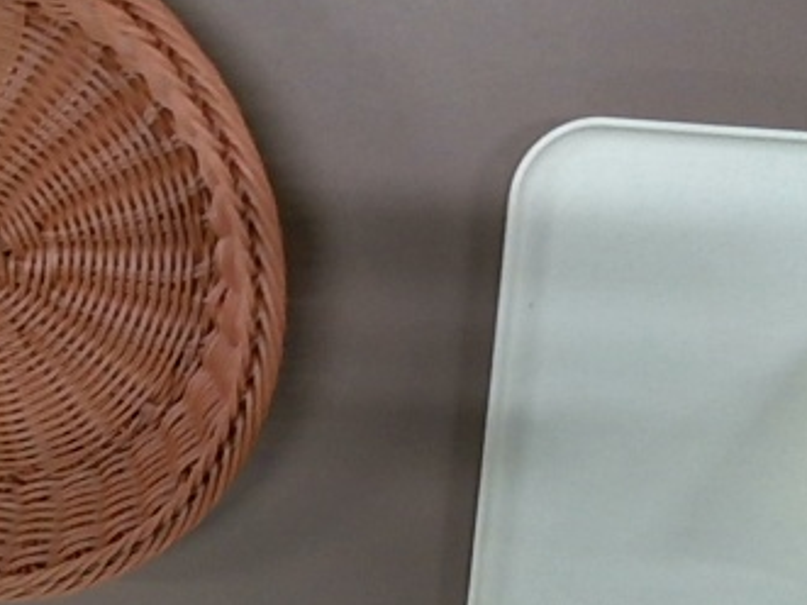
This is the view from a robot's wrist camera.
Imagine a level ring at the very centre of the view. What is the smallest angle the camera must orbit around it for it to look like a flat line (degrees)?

~74°

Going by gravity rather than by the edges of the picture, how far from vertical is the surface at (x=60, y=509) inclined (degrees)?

~32°

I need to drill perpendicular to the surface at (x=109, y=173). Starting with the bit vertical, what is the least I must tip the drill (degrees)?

~3°

